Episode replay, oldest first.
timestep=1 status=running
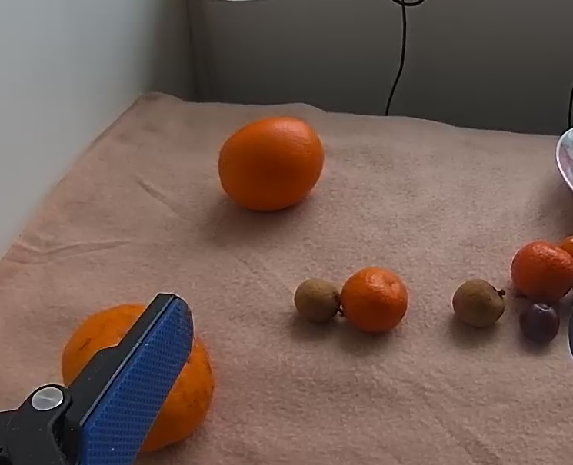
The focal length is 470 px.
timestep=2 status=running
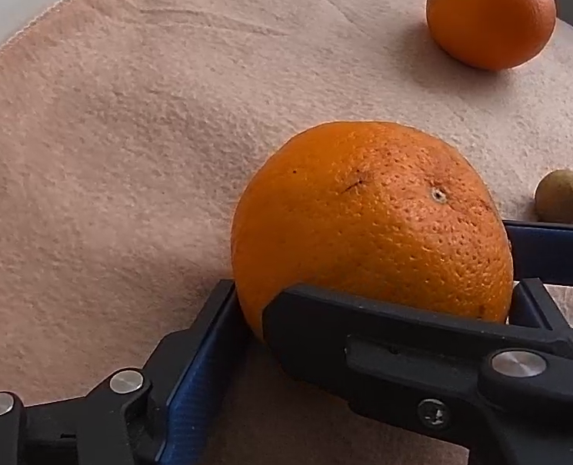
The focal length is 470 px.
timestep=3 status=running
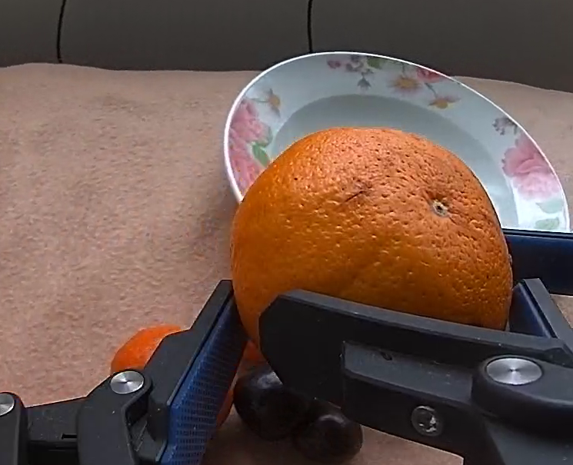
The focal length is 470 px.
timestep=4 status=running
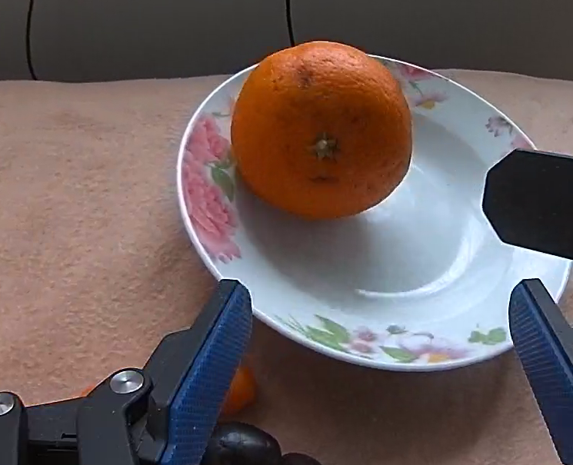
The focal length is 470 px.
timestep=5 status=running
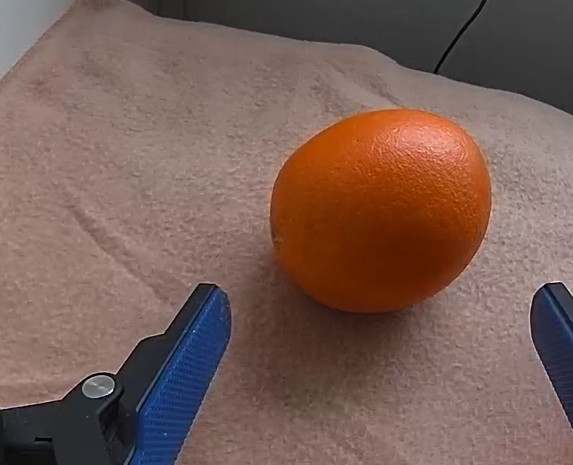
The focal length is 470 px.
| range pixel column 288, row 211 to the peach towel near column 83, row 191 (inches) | 3.4 |
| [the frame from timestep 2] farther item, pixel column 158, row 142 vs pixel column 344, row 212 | pixel column 158, row 142 |
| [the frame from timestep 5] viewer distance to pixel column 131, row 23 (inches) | 9.1 |
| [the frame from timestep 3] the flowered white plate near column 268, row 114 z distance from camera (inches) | 9.1 |
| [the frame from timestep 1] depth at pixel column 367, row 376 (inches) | 9.2 |
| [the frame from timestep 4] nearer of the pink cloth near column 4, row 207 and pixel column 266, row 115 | pixel column 266, row 115 |
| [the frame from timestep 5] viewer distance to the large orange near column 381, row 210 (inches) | 4.9 |
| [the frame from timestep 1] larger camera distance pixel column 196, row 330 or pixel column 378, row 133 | pixel column 378, row 133 |
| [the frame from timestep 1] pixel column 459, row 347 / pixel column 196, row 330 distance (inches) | 5.7 |
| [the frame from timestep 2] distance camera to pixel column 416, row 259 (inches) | 3.3 |
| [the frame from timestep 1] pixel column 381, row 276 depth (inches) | 10.0 |
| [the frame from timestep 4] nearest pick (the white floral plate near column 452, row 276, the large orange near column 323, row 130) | large orange |
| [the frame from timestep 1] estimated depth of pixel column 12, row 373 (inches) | 9.3 |
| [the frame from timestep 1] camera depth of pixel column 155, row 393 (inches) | 3.9 |
